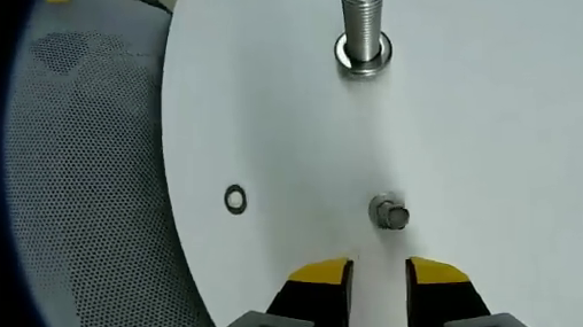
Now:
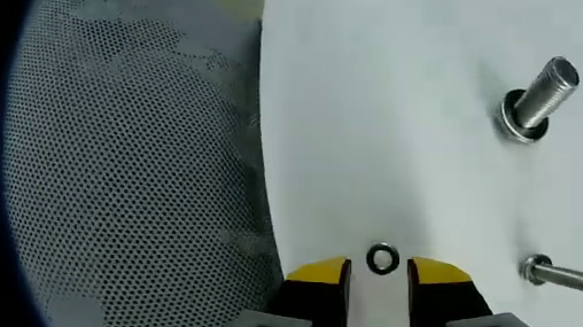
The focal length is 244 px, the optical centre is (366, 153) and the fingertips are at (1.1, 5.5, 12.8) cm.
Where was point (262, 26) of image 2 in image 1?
[173, 19]
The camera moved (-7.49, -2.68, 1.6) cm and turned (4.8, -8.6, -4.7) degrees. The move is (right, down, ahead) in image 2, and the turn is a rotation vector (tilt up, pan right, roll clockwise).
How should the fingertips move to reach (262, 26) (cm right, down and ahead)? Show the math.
Same point in image 1: (173, 19)
Lens distortion: too large to triangulate
Depth ~ 21.8 cm
Right of the camera ~ -11.2 cm
Down from the camera ~ -13.6 cm
From the fingertips = (right, down, depth) - fingertips = (-11.2, -13.6, 21.8) - (1.1, 5.5, 12.8) = (-12.3, -19.1, 9.0) cm
Between the fingers? no
